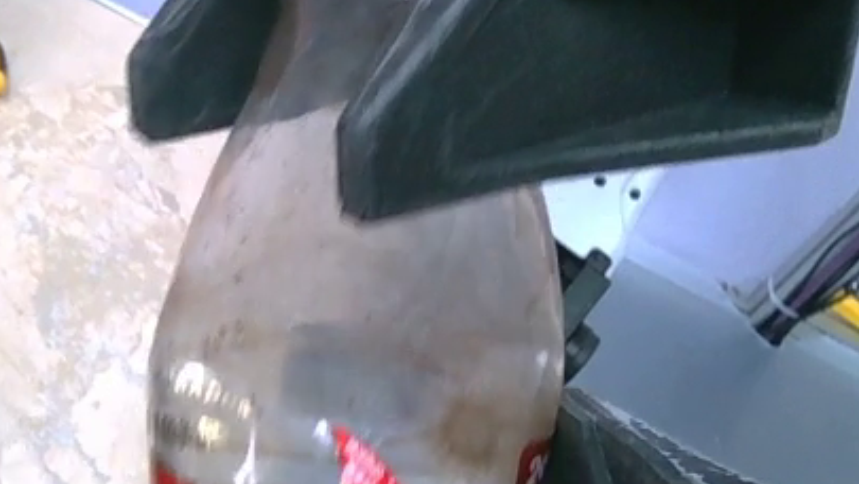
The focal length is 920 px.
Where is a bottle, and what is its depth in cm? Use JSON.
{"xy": [359, 338], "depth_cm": 11.2}
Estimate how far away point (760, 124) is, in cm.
12.9
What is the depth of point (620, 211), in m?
0.447
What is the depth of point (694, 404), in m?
0.649
